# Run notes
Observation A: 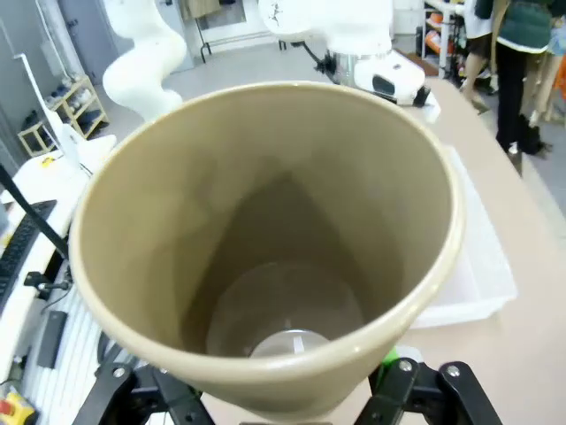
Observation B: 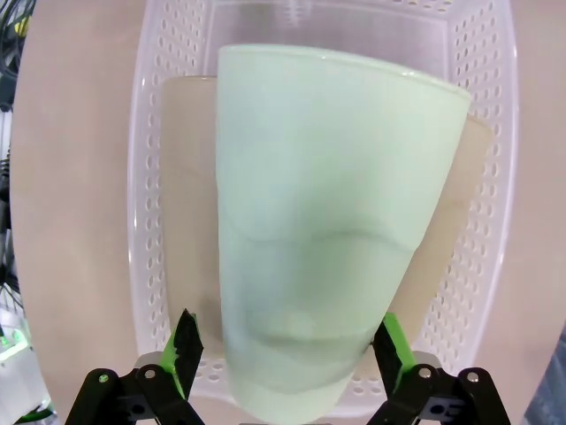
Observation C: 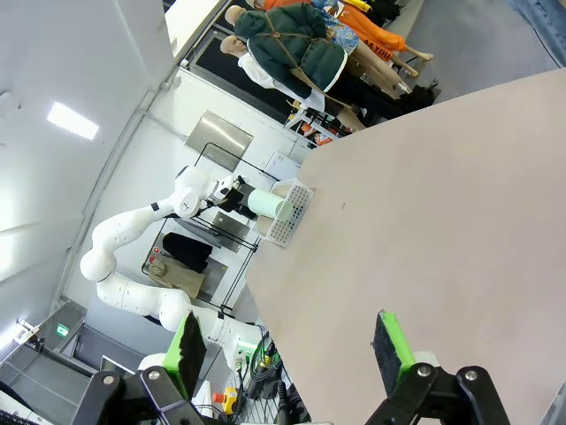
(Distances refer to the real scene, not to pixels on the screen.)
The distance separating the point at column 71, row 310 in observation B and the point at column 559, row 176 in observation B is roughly 0.5 metres.
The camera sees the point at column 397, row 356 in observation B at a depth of 0.1 metres.
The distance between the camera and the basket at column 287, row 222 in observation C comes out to 1.0 metres.
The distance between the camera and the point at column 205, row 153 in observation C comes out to 4.0 metres.
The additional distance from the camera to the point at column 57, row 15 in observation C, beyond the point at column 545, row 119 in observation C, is 1.0 metres.
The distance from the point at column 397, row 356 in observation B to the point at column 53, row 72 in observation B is 0.3 metres.
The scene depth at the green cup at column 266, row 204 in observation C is 1.0 metres.
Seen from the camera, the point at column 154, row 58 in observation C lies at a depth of 3.0 metres.
